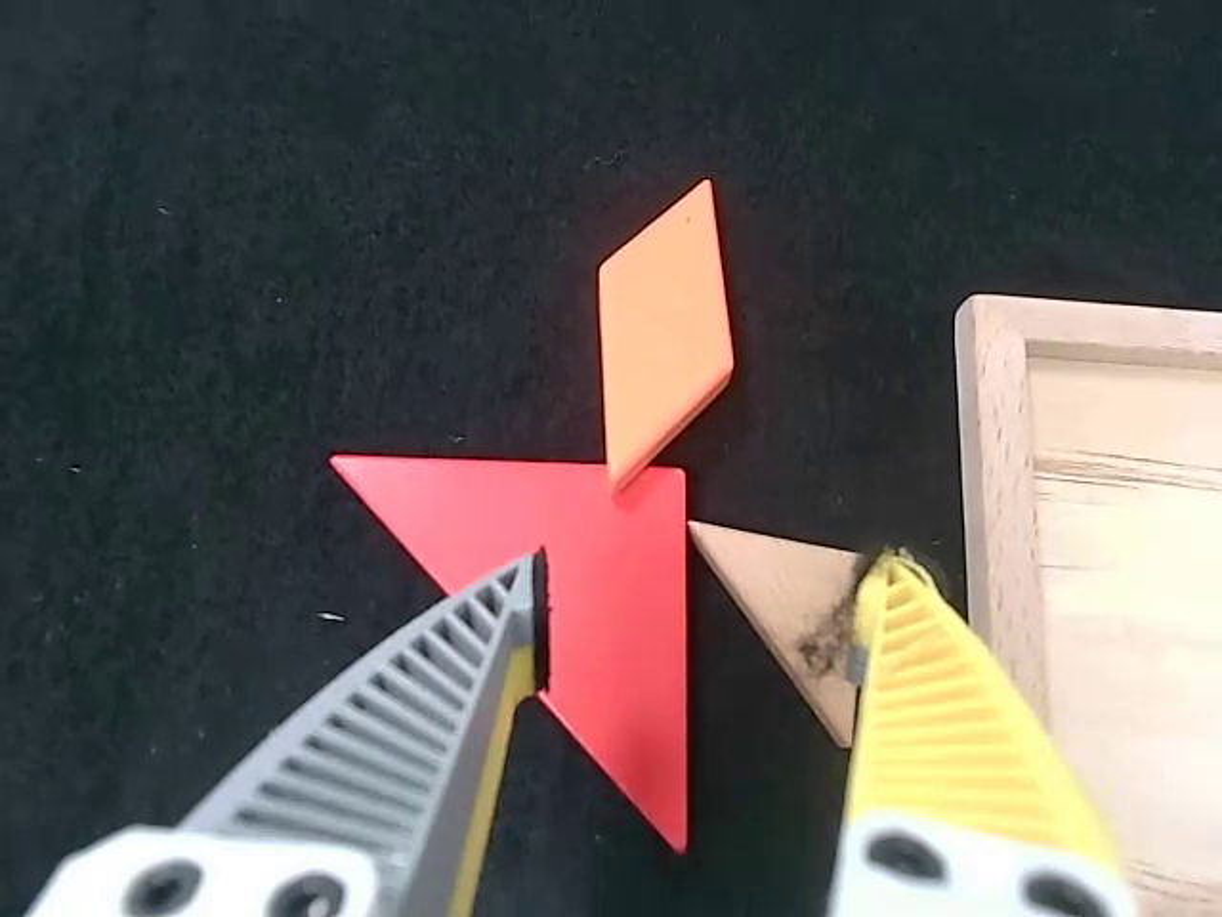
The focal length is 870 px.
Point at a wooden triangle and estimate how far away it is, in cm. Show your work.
Position in the image: (789, 597)
Edge pixels: (762, 639), (858, 570)
Size in pixels = sqrt((858 - 762)^2 + (639 - 570)^2) = 118 px
Real size ≈ 2.3 cm
Distance from the camera = focal length * real size / size in pixels = 870 * 2.3 / 118 = 17.0 cm
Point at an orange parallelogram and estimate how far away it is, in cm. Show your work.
Position in the image: (665, 327)
Edge pixels: (601, 339), (730, 332)
Size in pixels = sqrt((730 - 601)^2 + (339 - 332)^2) = 129 px
Real size ≈ 2.6 cm
Distance from the camera = focal length * real size / size in pixels = 870 * 2.6 / 129 = 17.5 cm
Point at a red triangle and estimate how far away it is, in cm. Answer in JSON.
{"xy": [581, 574], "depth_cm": 16.5}
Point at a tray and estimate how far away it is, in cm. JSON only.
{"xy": [999, 480], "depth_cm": 16.9}
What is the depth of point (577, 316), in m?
0.19
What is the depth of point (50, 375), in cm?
18.1
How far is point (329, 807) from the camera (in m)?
0.08
